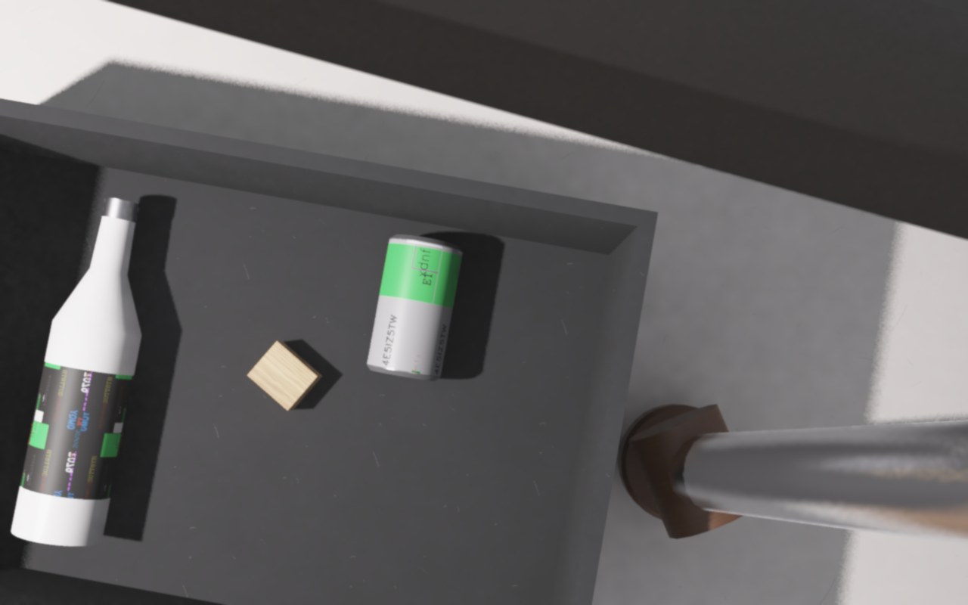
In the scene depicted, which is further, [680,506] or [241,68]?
[241,68]

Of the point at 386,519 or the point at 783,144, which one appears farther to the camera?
the point at 783,144

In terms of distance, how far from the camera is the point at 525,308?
106.5cm

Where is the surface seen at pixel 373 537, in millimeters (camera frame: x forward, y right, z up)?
(1055, -100, -214)

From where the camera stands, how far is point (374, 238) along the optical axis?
42.14 inches

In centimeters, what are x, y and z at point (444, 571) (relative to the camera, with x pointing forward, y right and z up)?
(105.3, -3.6, -24.4)

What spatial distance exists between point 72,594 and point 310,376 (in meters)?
0.27

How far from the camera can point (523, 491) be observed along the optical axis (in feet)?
3.46

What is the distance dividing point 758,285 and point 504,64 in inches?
24.20

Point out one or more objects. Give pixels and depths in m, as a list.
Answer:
- bottle (83, 397): 0.991 m

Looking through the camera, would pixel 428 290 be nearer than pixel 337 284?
Yes

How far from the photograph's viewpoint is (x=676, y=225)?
3.515 ft

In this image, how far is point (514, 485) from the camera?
41.59 inches

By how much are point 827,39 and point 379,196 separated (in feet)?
1.60

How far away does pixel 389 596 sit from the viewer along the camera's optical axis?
41.41 inches

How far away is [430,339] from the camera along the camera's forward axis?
1.01 m

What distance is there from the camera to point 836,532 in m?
1.05

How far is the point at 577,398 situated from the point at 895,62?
0.46 metres
